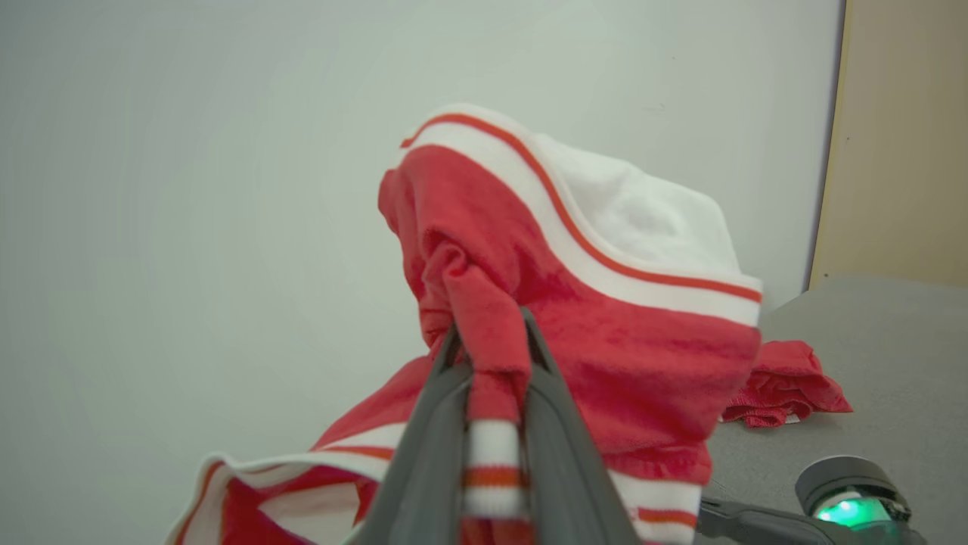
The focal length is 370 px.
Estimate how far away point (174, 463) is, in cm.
52.7
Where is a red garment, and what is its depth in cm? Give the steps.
Position in the image: (788, 388)
Opposite edges: (773, 341), (788, 416)
Apparent size = sqrt((788 - 773)^2 + (416 - 341)^2) = 76 px
True size: about 11.0 cm
Distance from the camera = focal length * true size / apparent size = 370 * 11.0 / 76 = 53.6 cm
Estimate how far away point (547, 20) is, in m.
0.653
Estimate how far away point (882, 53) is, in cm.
98.3
